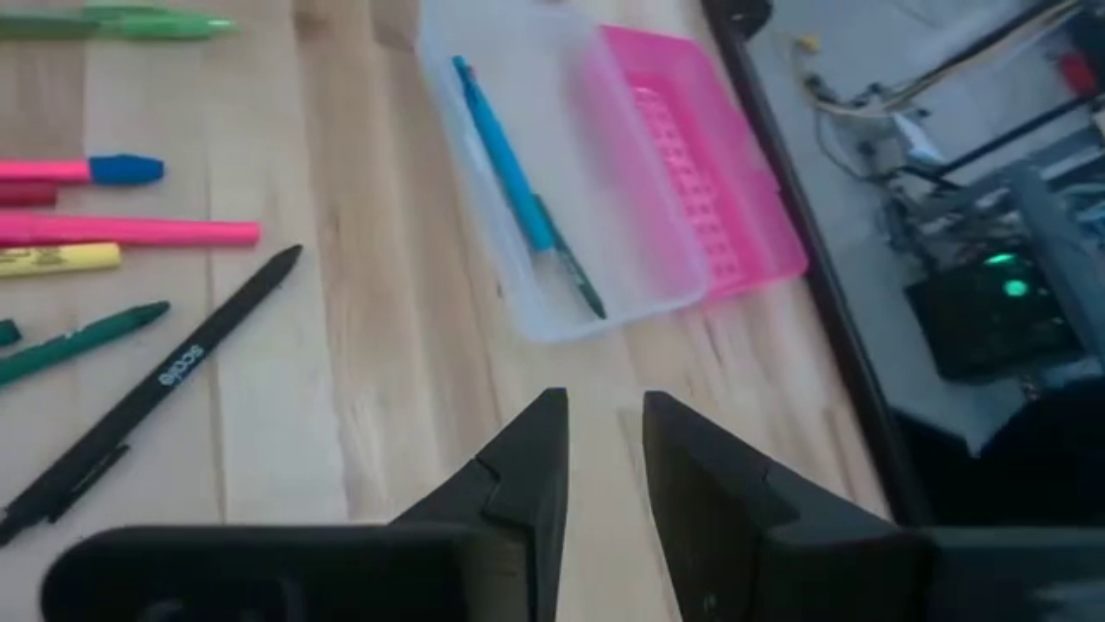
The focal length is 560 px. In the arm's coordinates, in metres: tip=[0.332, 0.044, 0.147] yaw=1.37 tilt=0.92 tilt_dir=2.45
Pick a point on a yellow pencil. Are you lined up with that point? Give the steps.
Yellow pencil: pixel (44, 260)
Going straight down, the gripper lands at: (374, 490)
Error right in the picture ≈ -0.131 m
Error up in the picture ≈ 0.070 m
Picture right, in the arm's axes = (cos(yaw), sin(yaw)) = (cos(1.37), sin(1.37)) = (0.199, 0.980)
Picture up, in the arm's axes = (-sin(yaw), cos(yaw)) = (-0.980, 0.199)
Move = error right * picture right + error up * picture up = -0.131 * (0.199, 0.980) + 0.070 * (-0.980, 0.199) = (-0.095, -0.114) m
New position = tip + move = (0.332, 0.044) + (-0.095, -0.114) = (0.237, -0.070) m
Distance to move = sqrt((-0.095)^2 + (-0.114)^2) = 0.148 m
Lined up (within 0.02 m)? 0.148 >= 0.02, so no
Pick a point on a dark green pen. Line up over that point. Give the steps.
Dark green pen: pixel (66, 346)
Going straight down, the gripper lands at: (374, 490)
Error right in the picture ≈ -0.115 m
Error up in the picture ≈ 0.041 m
Picture right, in the arm's axes = (cos(yaw), sin(yaw)) = (cos(1.37), sin(1.37)) = (0.199, 0.980)
Picture up, in the arm's axes = (-sin(yaw), cos(yaw)) = (-0.980, 0.199)
Move = error right * picture right + error up * picture up = -0.115 * (0.199, 0.980) + 0.041 * (-0.980, 0.199) = (-0.063, -0.105) m
New position = tip + move = (0.332, 0.044) + (-0.063, -0.105) = (0.269, -0.061) m
Distance to move = sqrt((-0.063)^2 + (-0.105)^2) = 0.122 m
Lined up before the move (within 0.02 m)? 0.122 >= 0.02, so no
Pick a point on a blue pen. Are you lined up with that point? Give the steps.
Blue pen: pixel (505, 161)
Going straight down, the gripper lands at: (374, 490)
Error right in the picture ≈ 0.048 m
Error up in the picture ≈ 0.188 m
Picture right, in the arm's axes = (cos(yaw), sin(yaw)) = (cos(1.37), sin(1.37)) = (0.199, 0.980)
Picture up, in the arm's axes = (-sin(yaw), cos(yaw)) = (-0.980, 0.199)
Move = error right * picture right + error up * picture up = 0.048 * (0.199, 0.980) + 0.188 * (-0.980, 0.199) = (-0.175, 0.084) m
New position = tip + move = (0.332, 0.044) + (-0.175, 0.084) = (0.157, 0.128) m
Distance to move = sqrt((-0.175)^2 + 0.084^2) = 0.194 m
Lined up (within 0.02 m)? 0.194 >= 0.02, so no
